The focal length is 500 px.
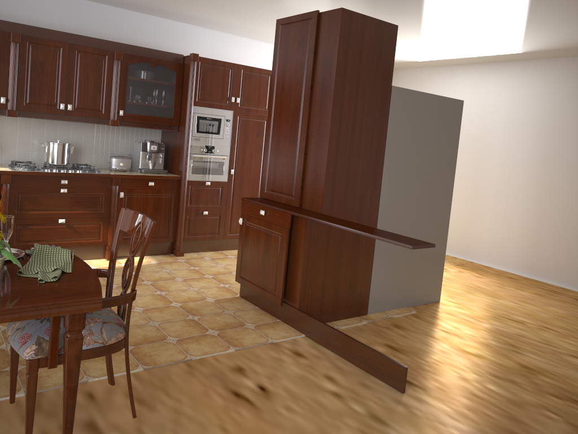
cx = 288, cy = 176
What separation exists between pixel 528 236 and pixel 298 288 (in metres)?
3.49

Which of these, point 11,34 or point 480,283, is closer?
point 11,34

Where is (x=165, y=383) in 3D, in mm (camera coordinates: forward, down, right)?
(2541, 1050, -628)

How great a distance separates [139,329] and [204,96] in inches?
104

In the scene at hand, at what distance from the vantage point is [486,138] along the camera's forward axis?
20.1 feet

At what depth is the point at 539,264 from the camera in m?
5.56

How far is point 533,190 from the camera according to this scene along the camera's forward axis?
564 cm

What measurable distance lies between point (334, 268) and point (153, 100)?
8.39ft

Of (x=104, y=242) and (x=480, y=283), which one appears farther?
(x=480, y=283)

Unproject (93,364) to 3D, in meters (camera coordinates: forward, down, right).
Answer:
(2.65, 0.99, -1.03)

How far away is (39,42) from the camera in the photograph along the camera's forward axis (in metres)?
4.26

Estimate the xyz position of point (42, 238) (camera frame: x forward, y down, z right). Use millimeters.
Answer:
(4341, 536, -2144)

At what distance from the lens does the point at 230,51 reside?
588cm

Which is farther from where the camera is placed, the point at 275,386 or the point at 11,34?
the point at 11,34

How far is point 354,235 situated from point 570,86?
336cm

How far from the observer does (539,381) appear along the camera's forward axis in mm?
2978

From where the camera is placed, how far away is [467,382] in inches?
113

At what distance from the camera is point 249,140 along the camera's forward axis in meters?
5.49

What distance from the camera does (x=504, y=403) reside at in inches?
105

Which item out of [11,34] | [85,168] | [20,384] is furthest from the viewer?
[85,168]

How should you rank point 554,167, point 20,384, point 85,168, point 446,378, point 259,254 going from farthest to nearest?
point 554,167 > point 85,168 > point 259,254 > point 446,378 > point 20,384

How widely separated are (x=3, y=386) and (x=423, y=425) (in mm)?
1996

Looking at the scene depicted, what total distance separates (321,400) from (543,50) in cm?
435
